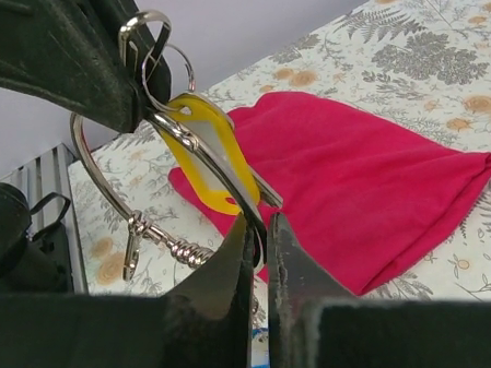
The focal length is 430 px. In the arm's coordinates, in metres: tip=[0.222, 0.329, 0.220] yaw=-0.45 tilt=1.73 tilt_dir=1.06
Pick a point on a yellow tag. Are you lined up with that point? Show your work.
Yellow tag: at (197, 114)
Going straight down, the gripper lands at: (263, 222)
Gap right in the picture ~ -0.002 m
Gap up in the picture ~ -0.002 m
Picture right, in the arm's axes = (cos(yaw), sin(yaw)) = (cos(-0.45), sin(-0.45)) = (0.900, -0.435)
Picture up, in the arm's axes = (-sin(yaw), cos(yaw)) = (0.435, 0.900)
Move = gap right * picture right + gap up * picture up = -0.002 * (0.900, -0.435) + (-0.002) * (0.435, 0.900) = (-0.003, -0.001) m
New position = tip + move = (0.222, 0.329) + (-0.003, -0.001) = (0.219, 0.328) m
Distance to move = sqrt((-0.003)**2 + (-0.001)**2) = 0.003 m
Lined up (within 0.02 m)? 0.003 < 0.02, so yes
